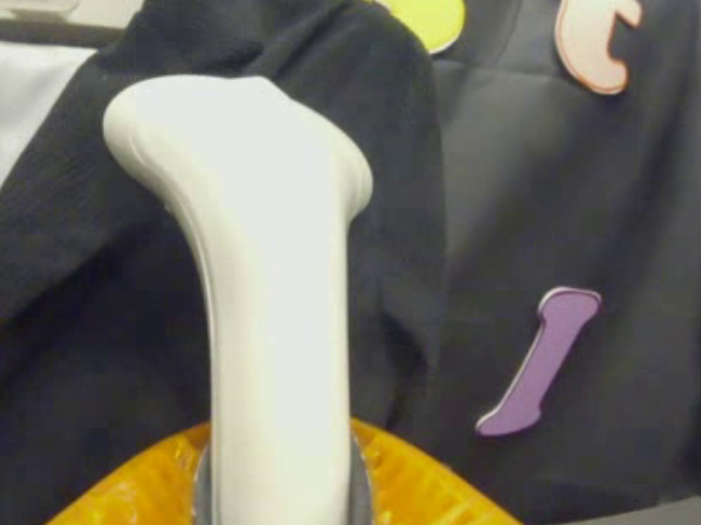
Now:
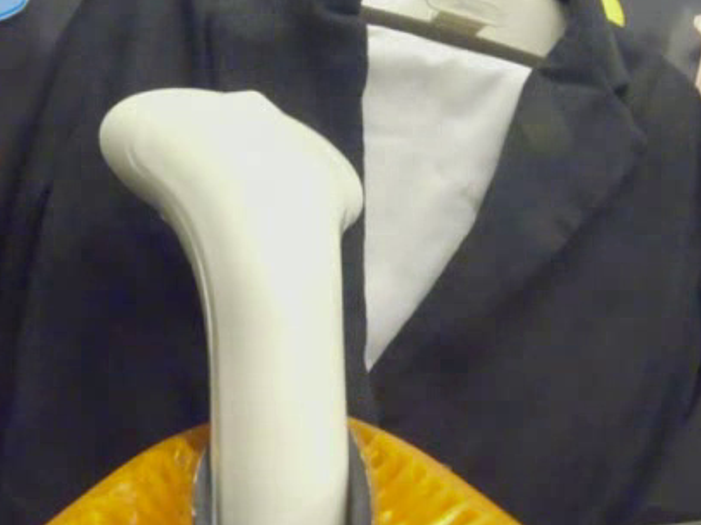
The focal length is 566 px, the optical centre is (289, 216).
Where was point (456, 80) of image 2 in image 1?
[7, 85]
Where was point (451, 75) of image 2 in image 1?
[1, 80]
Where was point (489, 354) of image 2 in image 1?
[26, 383]
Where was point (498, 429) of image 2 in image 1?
[58, 459]
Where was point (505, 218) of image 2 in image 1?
[5, 241]
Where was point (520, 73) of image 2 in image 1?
[76, 63]
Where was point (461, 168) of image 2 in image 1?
out of view
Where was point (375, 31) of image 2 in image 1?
out of view
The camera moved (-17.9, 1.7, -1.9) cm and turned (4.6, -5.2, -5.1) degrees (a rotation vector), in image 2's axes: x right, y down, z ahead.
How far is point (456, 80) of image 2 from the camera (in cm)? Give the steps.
Same point in image 1: (7, 85)
Lens distortion: too large to triangulate
Depth ≈ 25.2 cm
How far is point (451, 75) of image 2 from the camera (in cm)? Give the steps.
Same point in image 1: (1, 80)
Lens distortion: too large to triangulate
Depth ≈ 25.3 cm
